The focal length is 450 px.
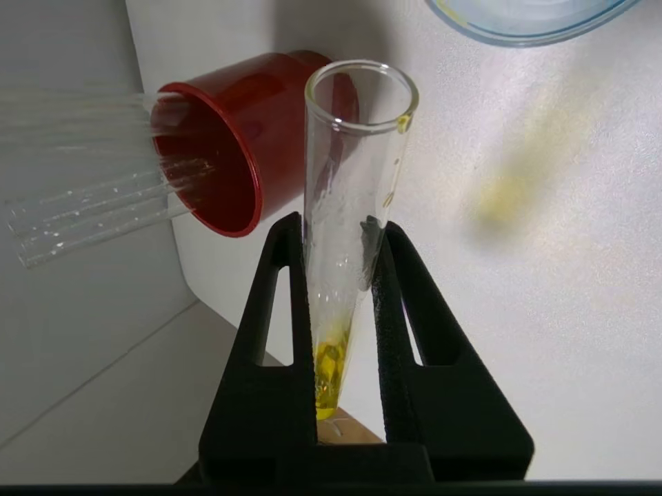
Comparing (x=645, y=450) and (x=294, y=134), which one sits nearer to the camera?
(x=294, y=134)

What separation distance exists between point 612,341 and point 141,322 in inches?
18.72

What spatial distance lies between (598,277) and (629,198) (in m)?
0.044

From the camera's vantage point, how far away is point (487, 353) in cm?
29.2

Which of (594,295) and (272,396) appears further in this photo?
(594,295)

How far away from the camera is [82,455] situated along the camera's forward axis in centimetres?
54.1

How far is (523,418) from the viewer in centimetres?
30.2

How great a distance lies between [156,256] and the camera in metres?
0.501

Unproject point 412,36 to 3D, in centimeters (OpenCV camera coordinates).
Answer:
(3.9, -10.2, 21.6)

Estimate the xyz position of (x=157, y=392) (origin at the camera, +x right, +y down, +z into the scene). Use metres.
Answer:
(-0.245, 0.204, 0.611)

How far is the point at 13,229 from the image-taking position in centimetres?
35.4

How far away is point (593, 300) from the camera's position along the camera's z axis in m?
0.229

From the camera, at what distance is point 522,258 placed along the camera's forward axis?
0.241 meters

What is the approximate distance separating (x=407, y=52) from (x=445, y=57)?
20mm

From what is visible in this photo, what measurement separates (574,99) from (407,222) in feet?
0.372

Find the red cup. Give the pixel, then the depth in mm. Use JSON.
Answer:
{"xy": [239, 137], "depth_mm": 189}

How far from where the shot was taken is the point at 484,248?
0.253m
